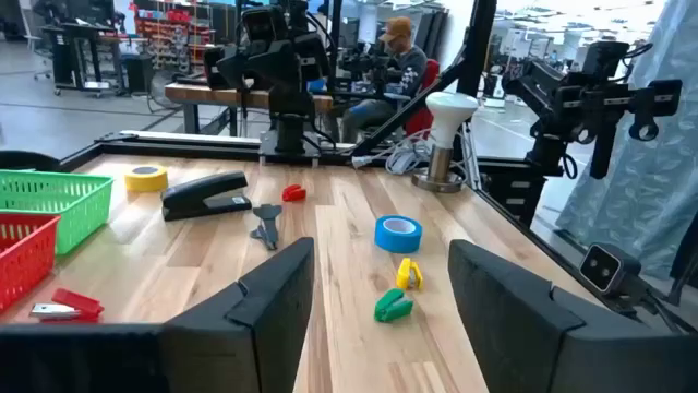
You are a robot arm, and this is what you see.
**Splitting the picture with one vertical line so the stapler at (188, 201) and the staple remover at (394, 306) land on different sides, which side gets the staple remover at (394, 306): left or right?**
right

**Claim one: the staple remover at (394, 306) sits left of the stapler at (188, 201). Claim two: the staple remover at (394, 306) sits right of the stapler at (188, 201). Which claim is false, the second claim or the first claim?**
the first claim

**Is a small leftward camera yaw a good way to centre the red basket at (27, 249)?**
yes

**Sweeping a ruler's edge bottom-to-top across the picture, which object does it meet first, the staple remover at (394, 306) or the stapler at (188, 201)?**
the staple remover

